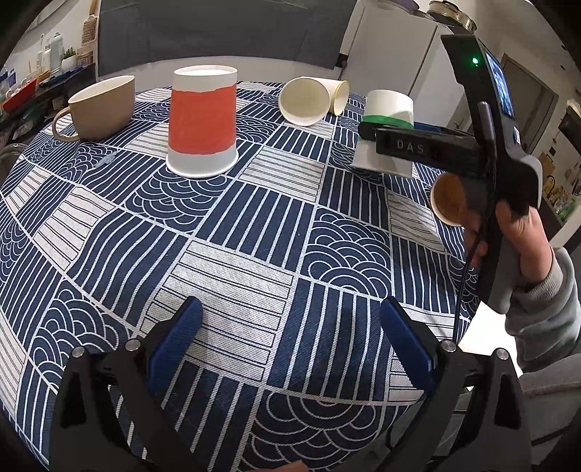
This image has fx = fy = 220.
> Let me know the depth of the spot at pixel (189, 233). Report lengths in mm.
144 millimetres
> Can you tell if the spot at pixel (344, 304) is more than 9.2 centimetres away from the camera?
yes
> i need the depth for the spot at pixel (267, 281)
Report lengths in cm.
13.6 centimetres
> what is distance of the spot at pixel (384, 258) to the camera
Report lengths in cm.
17.3 centimetres
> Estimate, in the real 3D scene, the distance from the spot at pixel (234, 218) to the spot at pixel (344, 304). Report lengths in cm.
9.9 centimetres
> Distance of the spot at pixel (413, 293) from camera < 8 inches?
yes
